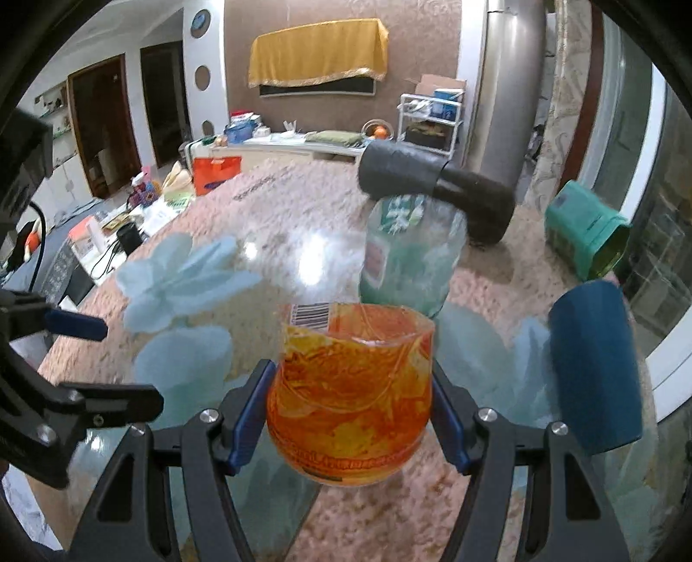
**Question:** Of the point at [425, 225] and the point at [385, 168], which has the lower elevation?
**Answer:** point at [385, 168]

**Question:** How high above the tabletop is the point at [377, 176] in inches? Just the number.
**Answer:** 1.9

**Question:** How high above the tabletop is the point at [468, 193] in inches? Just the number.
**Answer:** 2.3

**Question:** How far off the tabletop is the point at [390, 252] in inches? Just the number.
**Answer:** 2.7

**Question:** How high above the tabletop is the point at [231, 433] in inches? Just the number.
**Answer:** 3.0

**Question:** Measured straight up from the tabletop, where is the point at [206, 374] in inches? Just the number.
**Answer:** 0.0

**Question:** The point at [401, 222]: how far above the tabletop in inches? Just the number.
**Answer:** 3.1

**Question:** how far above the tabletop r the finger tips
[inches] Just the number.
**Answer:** 1.5

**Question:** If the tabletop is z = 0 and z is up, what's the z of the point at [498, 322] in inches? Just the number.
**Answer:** 0.0

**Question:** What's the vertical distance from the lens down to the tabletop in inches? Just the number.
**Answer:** 6.2

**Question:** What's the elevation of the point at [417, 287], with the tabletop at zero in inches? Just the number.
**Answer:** 2.0

